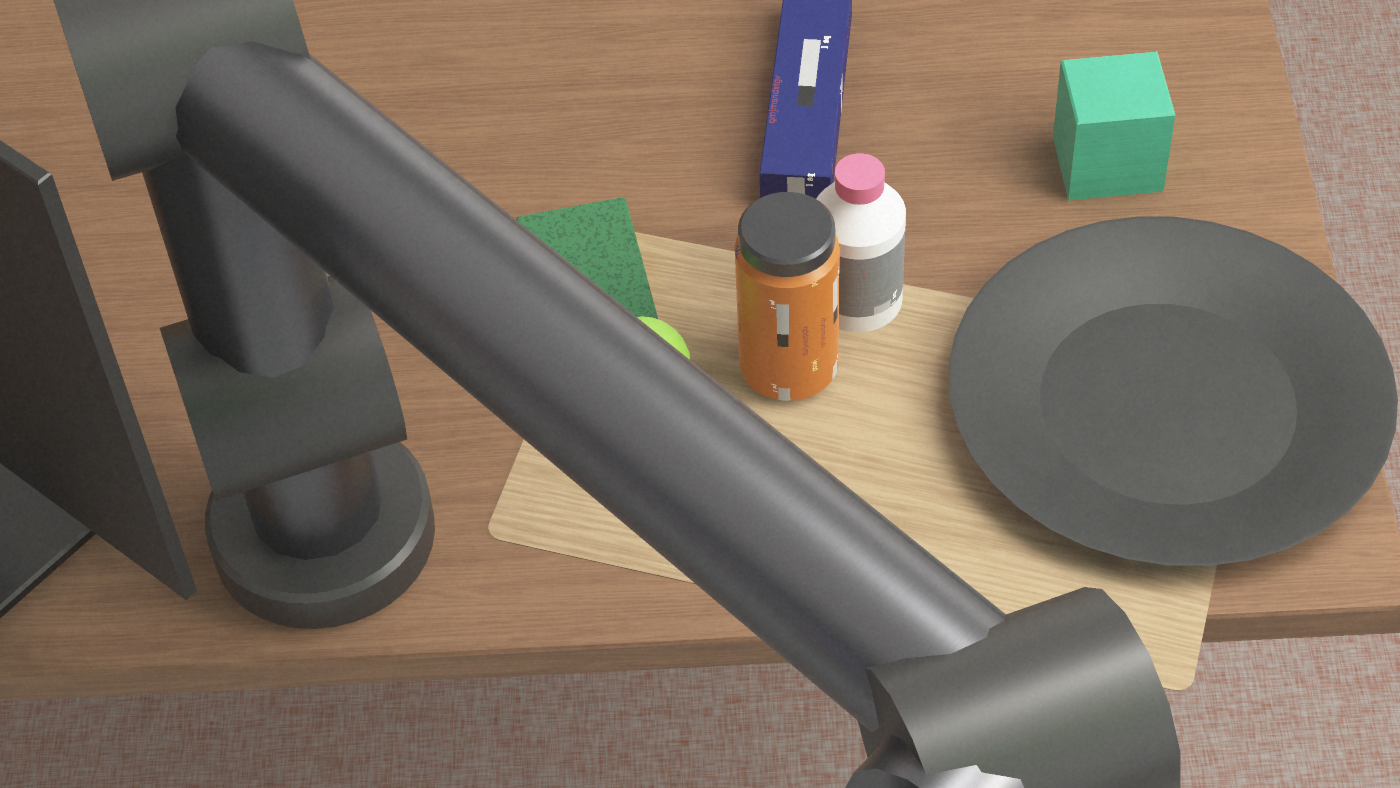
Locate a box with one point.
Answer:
(806, 97)

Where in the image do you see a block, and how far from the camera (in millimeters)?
(1113, 125), 1619 millimeters

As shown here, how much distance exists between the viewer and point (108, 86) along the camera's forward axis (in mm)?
1234

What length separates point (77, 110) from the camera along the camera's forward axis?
5.770 ft

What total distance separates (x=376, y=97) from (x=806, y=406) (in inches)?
15.76

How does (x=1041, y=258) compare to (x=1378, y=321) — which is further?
(x=1378, y=321)

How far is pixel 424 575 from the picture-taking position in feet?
4.954

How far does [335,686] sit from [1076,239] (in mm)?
1074

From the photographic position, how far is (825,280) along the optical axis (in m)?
1.495

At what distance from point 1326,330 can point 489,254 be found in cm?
62.3

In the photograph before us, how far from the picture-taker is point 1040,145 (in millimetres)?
1704

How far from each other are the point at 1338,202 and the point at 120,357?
1573 mm

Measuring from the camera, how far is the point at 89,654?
148.5 cm

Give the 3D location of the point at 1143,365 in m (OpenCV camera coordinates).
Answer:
(0.275, -0.018, 1.580)

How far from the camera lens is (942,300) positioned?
1624 mm

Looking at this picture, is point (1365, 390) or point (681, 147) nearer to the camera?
point (1365, 390)

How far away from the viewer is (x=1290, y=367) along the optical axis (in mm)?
1573

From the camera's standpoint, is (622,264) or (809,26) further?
(809,26)

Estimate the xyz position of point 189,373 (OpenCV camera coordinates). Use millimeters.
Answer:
(-271, -11, 1356)
